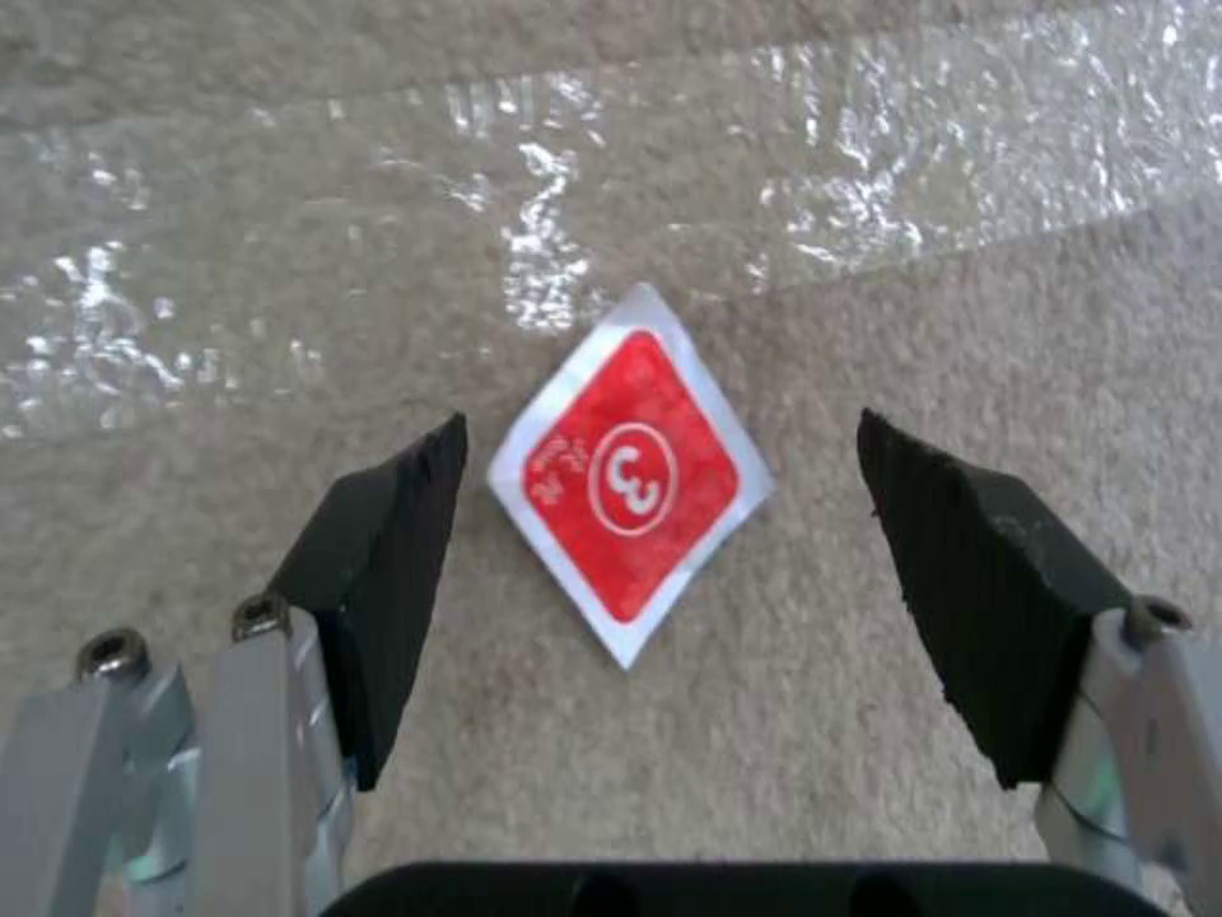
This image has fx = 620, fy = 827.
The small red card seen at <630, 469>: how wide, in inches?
2.2 inches.

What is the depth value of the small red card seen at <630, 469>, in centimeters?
16.0 centimeters.

